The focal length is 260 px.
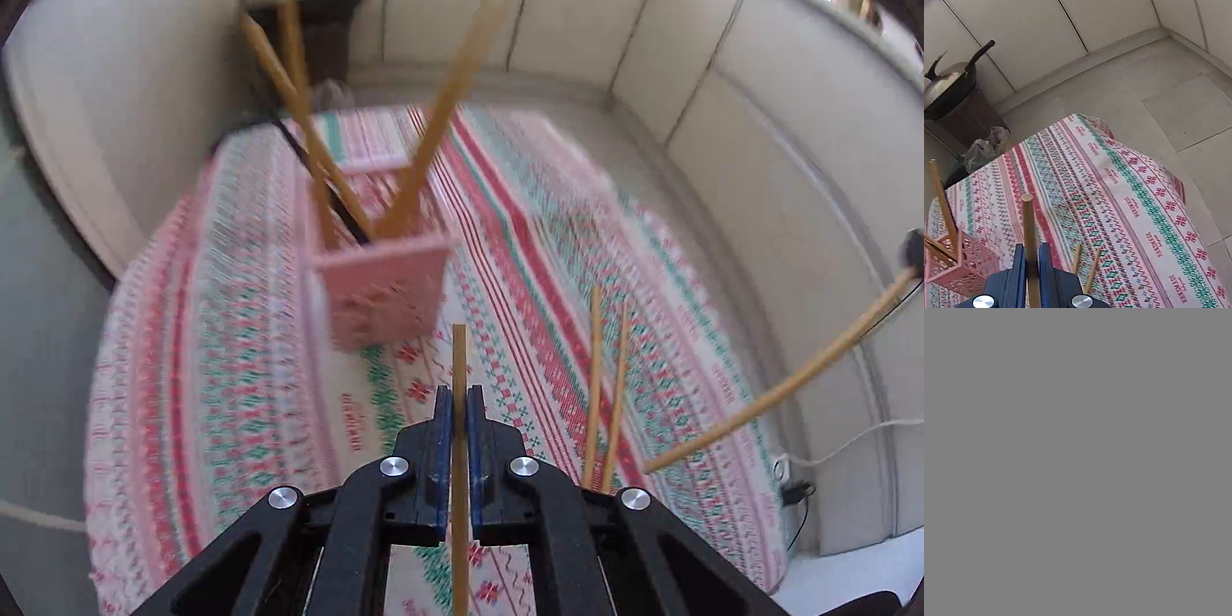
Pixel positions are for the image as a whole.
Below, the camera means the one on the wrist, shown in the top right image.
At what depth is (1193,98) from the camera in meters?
0.858

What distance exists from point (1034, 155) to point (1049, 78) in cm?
80.6

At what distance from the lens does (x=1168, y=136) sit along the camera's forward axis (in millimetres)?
797

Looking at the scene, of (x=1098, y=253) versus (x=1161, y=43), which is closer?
(x=1098, y=253)

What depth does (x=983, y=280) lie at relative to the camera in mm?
337

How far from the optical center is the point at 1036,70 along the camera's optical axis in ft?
3.963

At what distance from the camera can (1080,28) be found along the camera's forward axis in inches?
43.46

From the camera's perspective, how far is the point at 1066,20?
106.6cm

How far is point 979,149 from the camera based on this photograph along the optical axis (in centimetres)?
85.4

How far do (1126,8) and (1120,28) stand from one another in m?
0.109

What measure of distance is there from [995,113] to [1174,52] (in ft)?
2.896

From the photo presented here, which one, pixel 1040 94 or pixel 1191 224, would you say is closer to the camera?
pixel 1191 224

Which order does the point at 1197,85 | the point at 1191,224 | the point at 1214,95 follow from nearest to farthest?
the point at 1191,224
the point at 1214,95
the point at 1197,85

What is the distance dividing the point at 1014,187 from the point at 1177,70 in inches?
34.13

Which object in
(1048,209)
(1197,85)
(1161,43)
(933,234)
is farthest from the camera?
(1161,43)

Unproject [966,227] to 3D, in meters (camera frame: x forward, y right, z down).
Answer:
(0.480, -0.228, 0.150)

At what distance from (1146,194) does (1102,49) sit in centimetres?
100.4

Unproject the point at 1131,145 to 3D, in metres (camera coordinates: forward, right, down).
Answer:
(0.836, 0.177, -0.031)

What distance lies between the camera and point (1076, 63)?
4.039 ft

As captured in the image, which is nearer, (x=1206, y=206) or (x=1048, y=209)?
(x=1048, y=209)

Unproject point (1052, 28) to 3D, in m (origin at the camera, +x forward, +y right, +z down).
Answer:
(1.079, -0.095, -0.579)

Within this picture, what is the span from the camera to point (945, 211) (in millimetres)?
318

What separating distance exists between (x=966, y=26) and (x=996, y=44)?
0.166 metres
